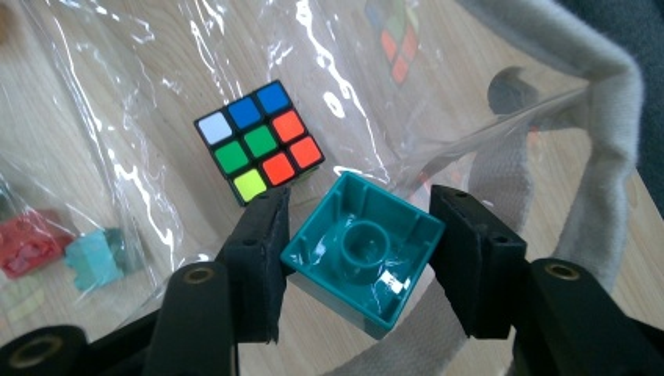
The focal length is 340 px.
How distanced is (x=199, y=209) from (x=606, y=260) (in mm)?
223

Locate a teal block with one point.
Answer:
(360,253)

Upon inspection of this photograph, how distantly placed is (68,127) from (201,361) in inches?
9.83

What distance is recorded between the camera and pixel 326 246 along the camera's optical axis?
0.302ft

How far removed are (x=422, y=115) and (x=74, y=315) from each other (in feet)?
0.938

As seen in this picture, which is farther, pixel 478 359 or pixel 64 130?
pixel 478 359

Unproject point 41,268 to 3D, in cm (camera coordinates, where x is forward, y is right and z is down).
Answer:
(21.7, -18.6, 5.2)

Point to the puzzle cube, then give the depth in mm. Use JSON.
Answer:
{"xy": [259, 141], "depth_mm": 194}

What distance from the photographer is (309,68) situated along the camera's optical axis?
0.868ft

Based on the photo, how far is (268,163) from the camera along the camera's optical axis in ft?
0.638

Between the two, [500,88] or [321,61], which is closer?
[321,61]

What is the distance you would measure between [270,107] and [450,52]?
180mm

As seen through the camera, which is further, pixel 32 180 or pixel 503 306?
pixel 32 180

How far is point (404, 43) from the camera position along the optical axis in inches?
11.14

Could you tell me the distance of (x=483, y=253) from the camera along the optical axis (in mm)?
71

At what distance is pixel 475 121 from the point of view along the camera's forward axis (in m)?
0.288

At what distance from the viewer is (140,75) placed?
0.239 metres

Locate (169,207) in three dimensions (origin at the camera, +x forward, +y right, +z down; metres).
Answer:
(0.236, -0.112, 0.014)

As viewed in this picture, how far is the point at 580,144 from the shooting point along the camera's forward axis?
1.009 feet
